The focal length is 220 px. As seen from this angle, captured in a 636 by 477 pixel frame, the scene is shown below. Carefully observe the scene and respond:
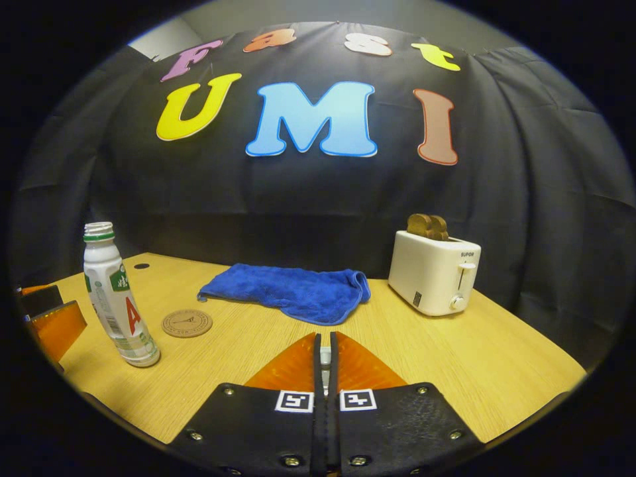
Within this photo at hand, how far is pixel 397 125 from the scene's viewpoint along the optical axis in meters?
0.530

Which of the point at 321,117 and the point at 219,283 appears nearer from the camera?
the point at 219,283

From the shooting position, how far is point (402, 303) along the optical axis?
443 mm

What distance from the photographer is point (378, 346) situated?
0.275 metres

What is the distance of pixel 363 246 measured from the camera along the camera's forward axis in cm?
60.4

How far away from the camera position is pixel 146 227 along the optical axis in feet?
1.841

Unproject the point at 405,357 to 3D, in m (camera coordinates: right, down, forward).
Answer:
(0.126, 0.194, 0.242)

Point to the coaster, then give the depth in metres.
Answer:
(187, 323), 0.284 metres

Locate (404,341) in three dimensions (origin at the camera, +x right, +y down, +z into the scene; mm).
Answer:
(141, 189, 285)

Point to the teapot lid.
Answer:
[325,357]

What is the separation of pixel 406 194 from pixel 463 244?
0.939 feet

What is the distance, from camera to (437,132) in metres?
0.534

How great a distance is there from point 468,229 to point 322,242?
0.508 m

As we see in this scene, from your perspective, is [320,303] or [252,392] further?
[320,303]

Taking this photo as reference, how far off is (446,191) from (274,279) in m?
0.597

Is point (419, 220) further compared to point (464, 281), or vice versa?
point (419, 220)

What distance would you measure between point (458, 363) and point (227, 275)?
525 mm

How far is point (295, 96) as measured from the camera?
0.502 metres

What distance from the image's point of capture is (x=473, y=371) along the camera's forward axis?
175mm
